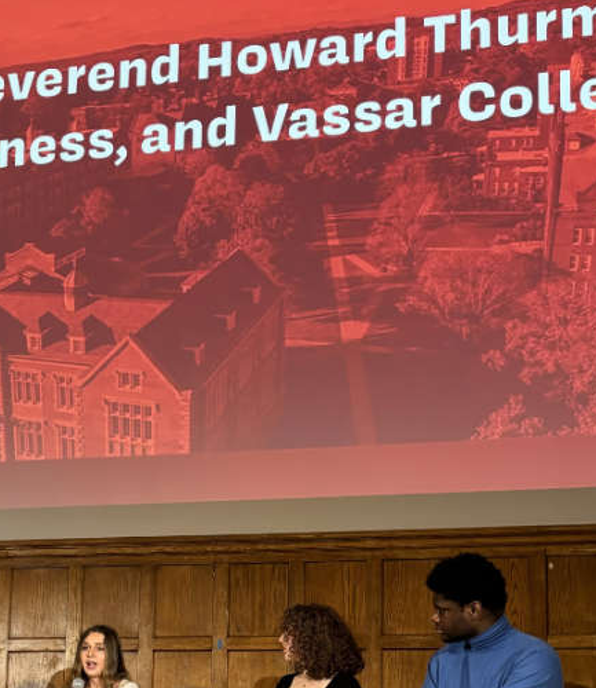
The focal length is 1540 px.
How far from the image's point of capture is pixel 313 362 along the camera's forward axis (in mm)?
5840

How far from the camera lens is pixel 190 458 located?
593cm

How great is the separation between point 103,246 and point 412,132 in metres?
1.32

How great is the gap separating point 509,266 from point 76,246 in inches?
69.7

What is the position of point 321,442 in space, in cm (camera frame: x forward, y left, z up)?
(578, -9, -37)

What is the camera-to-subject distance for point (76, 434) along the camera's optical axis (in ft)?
20.0

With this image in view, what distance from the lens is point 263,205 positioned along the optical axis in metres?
6.08

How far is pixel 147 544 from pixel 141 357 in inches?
29.9

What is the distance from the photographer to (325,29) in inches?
244

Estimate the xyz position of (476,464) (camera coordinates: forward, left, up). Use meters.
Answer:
(5.59, -0.65, -0.44)

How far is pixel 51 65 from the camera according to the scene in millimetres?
6515

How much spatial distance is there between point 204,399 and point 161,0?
5.71ft

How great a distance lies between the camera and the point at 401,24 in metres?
6.07

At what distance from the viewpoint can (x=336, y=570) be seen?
5669mm

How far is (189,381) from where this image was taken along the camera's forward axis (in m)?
6.00

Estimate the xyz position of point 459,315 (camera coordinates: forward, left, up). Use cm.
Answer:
(573, -60, 10)

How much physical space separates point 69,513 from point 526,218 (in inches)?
82.8

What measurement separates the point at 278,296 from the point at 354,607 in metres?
1.23
